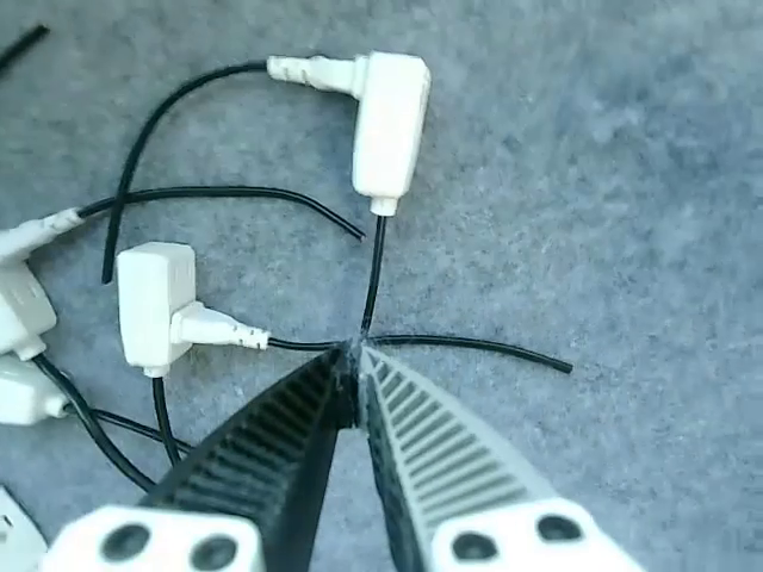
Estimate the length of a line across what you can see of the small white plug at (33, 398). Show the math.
Physical size ≈ 2.5 cm
Endpoints: (33, 365), (33, 423)
Size in the image = 423 - 365 = 58 px
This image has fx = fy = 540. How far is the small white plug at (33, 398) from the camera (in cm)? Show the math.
Distance from the camera = focal length × physical size / size in the image = 540 × 2.5 / 58 = 23.3 cm
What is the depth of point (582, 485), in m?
0.25
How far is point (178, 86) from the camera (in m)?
0.22
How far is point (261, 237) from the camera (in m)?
0.23
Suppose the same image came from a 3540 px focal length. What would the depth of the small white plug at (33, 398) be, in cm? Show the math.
Distance from the camera = focal length × physical size / size in the image = 3540 × 2.5 / 58 = 152.6 cm
